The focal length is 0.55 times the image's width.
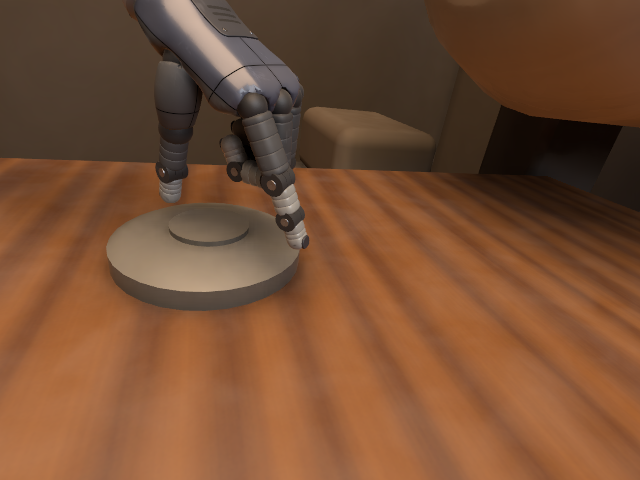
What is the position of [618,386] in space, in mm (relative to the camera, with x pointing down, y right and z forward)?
(89, 181, 217)

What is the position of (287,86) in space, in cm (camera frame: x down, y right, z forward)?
(-9.3, -2.0, 21.7)

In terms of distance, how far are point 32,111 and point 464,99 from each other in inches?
85.43

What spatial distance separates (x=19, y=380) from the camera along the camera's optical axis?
171 millimetres

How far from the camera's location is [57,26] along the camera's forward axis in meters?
1.483

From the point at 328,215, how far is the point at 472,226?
6.74 inches

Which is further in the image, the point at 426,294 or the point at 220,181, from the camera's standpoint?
the point at 220,181

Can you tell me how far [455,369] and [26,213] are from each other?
14.47 inches

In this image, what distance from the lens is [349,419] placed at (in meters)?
0.175

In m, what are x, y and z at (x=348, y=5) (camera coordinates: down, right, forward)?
(-1.156, 0.140, 1.768)

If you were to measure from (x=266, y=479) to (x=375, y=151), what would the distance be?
29.71 inches

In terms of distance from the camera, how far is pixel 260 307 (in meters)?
0.241

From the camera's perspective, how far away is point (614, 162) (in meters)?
1.087

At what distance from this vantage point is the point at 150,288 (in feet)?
0.737

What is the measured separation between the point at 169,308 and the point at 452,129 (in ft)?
7.370

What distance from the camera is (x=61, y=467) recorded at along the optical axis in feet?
0.460

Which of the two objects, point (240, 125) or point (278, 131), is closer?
point (278, 131)

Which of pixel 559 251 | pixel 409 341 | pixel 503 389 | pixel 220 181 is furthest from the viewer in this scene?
pixel 220 181

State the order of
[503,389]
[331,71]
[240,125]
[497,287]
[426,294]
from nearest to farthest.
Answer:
[503,389] < [240,125] < [426,294] < [497,287] < [331,71]

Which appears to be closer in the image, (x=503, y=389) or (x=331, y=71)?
(x=503, y=389)

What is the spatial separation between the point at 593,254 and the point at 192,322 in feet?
1.361

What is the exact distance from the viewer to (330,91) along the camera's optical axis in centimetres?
193.8

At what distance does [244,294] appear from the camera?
0.779 ft
